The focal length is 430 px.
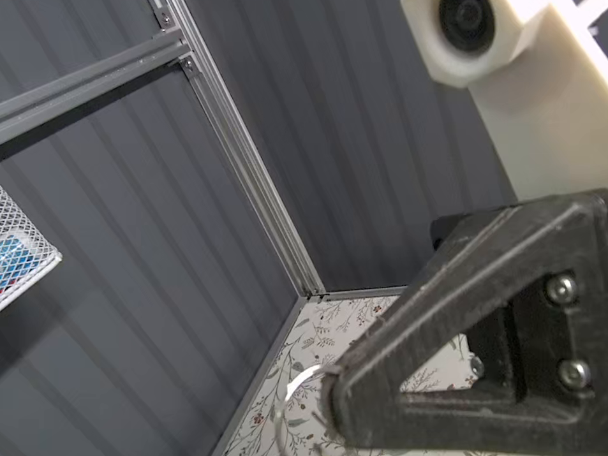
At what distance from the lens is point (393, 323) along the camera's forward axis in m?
0.10

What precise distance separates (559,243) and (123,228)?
55.2 cm

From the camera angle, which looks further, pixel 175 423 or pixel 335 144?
pixel 335 144

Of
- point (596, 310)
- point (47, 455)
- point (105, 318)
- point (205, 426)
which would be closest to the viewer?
point (596, 310)

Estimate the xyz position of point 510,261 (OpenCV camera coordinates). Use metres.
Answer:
(0.051, 0.008, 0.101)

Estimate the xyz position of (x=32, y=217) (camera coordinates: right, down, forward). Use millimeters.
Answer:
(-283, -8, 487)

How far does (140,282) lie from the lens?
578 mm

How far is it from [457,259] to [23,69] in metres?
0.54

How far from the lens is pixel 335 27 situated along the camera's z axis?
1.944 feet

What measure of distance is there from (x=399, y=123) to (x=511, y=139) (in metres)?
0.50

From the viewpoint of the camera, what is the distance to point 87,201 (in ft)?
1.76

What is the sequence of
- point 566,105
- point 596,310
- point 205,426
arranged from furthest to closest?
point 205,426 → point 566,105 → point 596,310

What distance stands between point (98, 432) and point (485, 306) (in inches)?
20.90

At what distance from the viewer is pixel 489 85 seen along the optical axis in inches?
5.38

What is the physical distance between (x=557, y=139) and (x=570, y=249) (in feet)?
0.14

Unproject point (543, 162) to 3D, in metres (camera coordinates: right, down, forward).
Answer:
(0.080, -0.020, 0.138)

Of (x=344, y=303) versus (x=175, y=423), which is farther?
(x=344, y=303)

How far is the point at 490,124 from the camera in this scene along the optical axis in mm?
146

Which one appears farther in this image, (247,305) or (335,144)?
(247,305)

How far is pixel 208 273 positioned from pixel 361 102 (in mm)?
333

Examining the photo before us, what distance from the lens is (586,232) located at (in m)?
0.10

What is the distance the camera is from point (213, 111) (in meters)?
0.72

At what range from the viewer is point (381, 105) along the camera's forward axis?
0.62m
